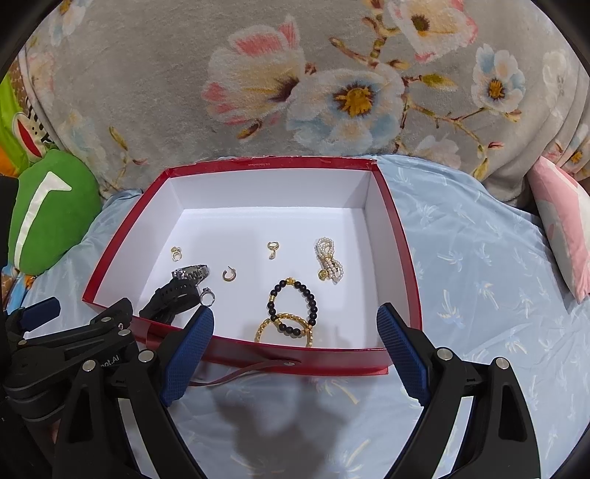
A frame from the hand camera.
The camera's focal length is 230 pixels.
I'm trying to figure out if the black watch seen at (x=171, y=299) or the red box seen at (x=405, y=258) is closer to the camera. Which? Going with the red box.
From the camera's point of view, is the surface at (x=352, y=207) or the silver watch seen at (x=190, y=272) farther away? The surface at (x=352, y=207) is farther.
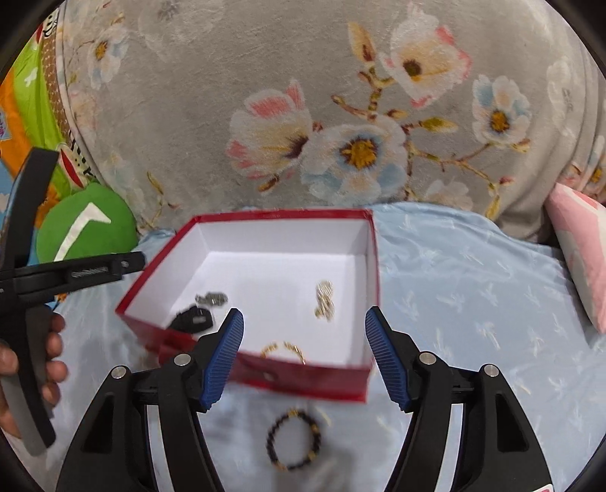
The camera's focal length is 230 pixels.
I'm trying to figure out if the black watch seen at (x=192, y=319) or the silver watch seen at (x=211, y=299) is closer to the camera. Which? Going with the black watch.
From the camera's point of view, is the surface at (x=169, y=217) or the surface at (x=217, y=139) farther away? The surface at (x=169, y=217) is farther.
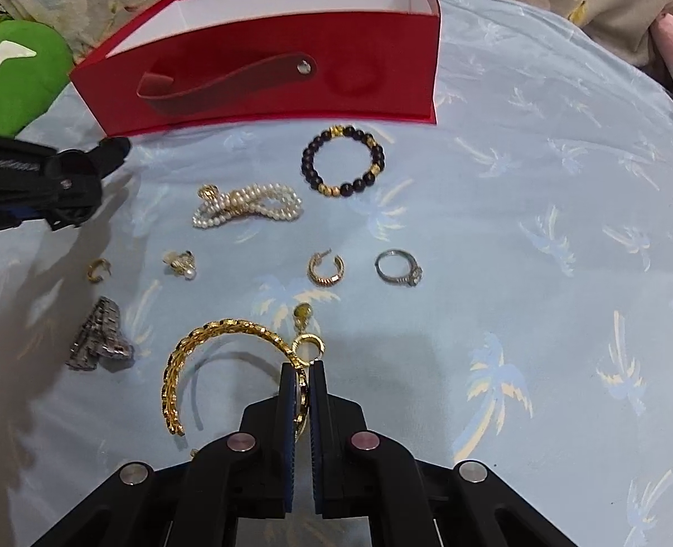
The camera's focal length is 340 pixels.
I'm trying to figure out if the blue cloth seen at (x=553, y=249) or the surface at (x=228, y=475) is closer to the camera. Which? Going with the surface at (x=228, y=475).
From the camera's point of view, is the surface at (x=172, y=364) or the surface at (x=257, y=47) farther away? The surface at (x=257, y=47) is farther.
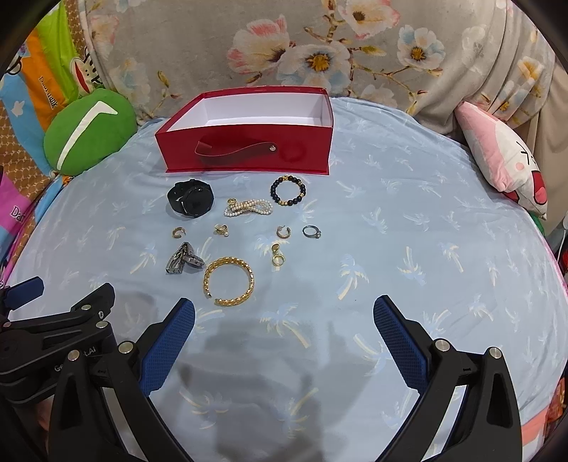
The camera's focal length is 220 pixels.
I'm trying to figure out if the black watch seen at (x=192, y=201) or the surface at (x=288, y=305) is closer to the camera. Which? Going with the surface at (x=288, y=305).
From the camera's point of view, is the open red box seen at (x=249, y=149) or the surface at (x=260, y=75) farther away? The surface at (x=260, y=75) is farther.
